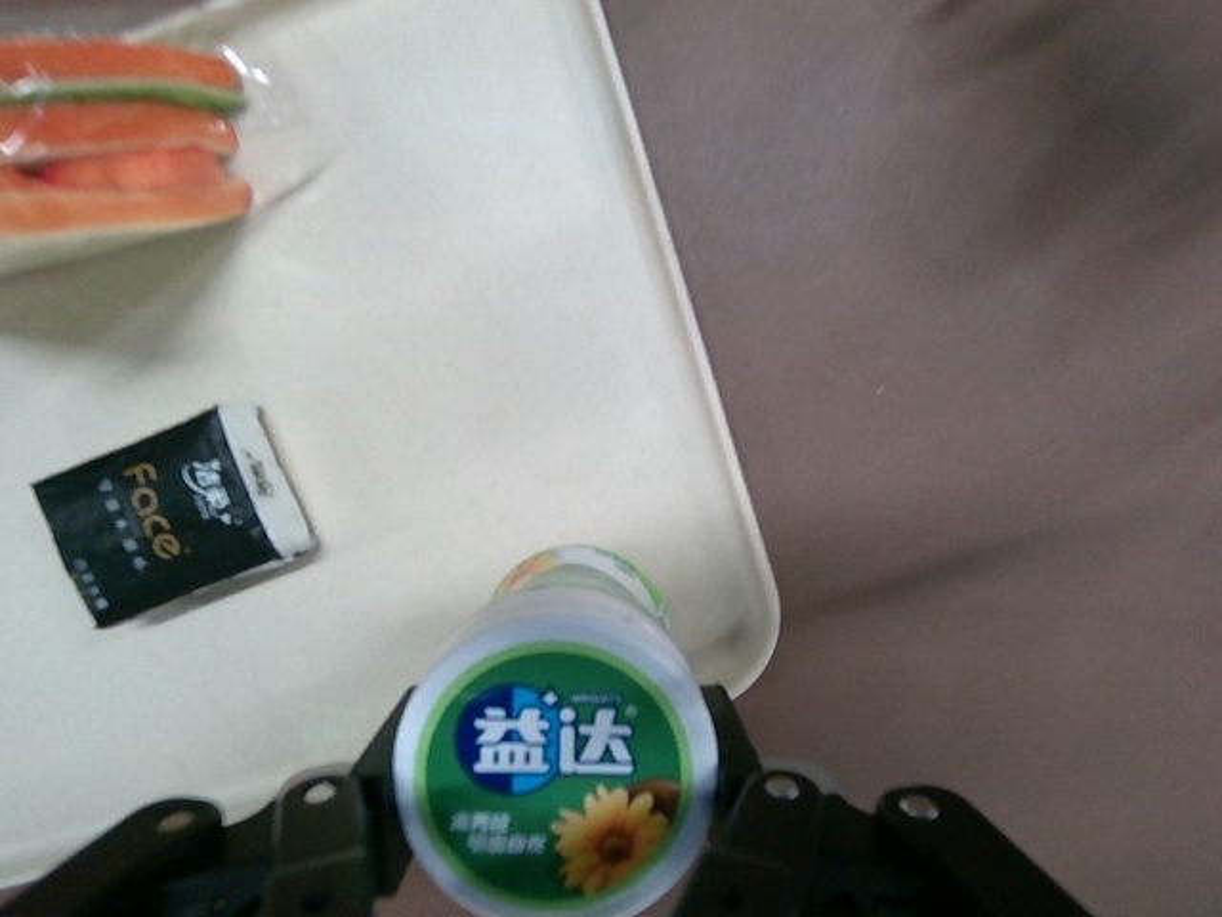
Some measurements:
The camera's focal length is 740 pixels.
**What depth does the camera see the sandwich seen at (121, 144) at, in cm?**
20.6 cm.

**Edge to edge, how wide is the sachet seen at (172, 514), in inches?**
2.1 in.

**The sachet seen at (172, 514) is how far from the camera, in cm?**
23.4 cm.

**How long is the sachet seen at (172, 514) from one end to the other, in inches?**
3.0 in.

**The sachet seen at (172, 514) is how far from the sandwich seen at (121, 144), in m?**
0.111 m.

